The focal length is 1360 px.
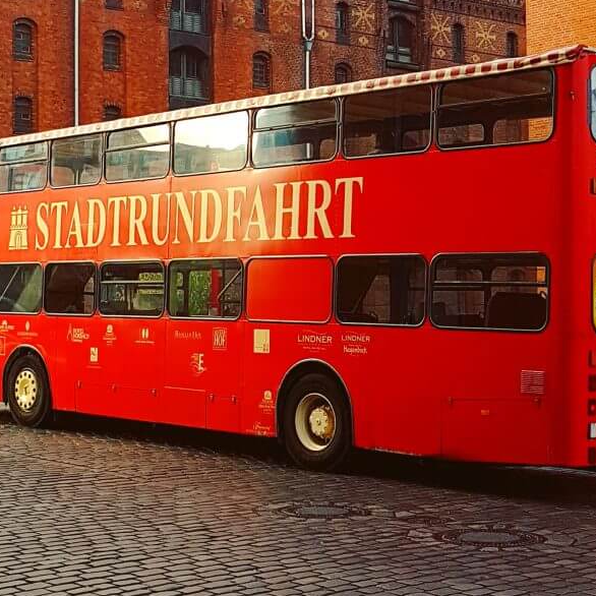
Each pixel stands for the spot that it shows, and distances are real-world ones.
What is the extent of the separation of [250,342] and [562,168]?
439 centimetres

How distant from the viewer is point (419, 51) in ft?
193

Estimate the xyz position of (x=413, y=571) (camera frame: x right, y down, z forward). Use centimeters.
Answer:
(70, 167, 858)

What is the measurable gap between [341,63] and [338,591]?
162 ft

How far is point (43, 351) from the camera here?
17686mm

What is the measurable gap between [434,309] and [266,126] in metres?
2.99

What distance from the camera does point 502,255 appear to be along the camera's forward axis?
11966 mm

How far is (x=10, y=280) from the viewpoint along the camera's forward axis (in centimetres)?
1824

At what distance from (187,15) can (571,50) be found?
136 feet

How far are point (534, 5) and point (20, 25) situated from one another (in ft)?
78.4

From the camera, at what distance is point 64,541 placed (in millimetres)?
9325

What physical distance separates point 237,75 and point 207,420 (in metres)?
38.7

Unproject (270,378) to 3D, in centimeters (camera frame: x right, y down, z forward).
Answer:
(-30, 84, 1431)

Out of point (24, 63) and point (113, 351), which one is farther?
point (24, 63)

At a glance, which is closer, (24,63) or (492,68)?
(492,68)

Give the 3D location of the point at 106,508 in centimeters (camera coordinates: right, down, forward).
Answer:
(-152, 166, 1088)

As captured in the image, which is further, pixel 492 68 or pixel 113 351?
pixel 113 351

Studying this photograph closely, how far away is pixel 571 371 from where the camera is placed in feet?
37.8

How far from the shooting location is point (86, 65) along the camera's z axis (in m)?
48.6

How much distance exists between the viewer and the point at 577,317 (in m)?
11.5

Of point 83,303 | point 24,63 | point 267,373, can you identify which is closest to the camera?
point 267,373

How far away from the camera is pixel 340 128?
1347cm

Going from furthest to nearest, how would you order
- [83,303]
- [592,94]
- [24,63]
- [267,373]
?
[24,63] → [83,303] → [267,373] → [592,94]
